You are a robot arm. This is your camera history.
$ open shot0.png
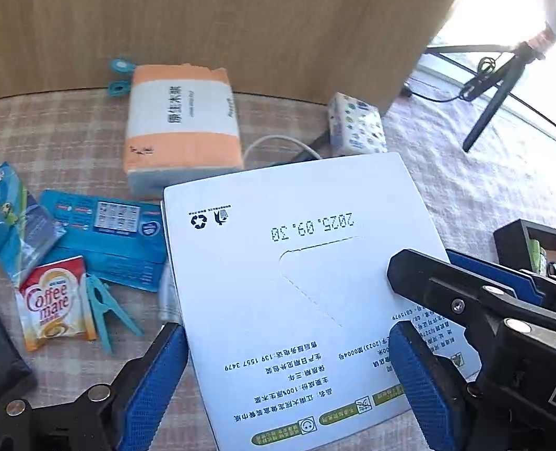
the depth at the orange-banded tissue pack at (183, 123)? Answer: 19.4 cm
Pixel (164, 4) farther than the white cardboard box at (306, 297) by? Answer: 4.5 cm
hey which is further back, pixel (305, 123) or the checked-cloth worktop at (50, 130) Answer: Pixel (305, 123)
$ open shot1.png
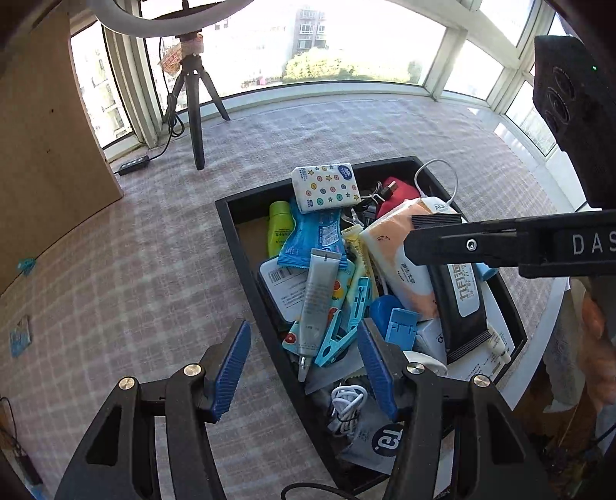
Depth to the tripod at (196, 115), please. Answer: 25.7 cm
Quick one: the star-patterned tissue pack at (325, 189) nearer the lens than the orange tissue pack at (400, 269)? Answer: No
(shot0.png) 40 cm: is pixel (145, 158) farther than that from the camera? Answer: No
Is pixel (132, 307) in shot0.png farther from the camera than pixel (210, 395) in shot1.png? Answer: Yes
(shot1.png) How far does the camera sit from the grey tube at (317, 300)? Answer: 19.0 cm
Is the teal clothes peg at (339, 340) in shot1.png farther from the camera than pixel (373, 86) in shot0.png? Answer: No
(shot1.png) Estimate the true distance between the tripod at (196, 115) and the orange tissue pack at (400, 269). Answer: 31.9 cm
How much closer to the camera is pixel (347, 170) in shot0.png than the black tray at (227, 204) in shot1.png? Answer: 10.3 cm
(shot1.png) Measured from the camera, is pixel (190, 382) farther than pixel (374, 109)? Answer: No
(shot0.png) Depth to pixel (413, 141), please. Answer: 32.0 cm
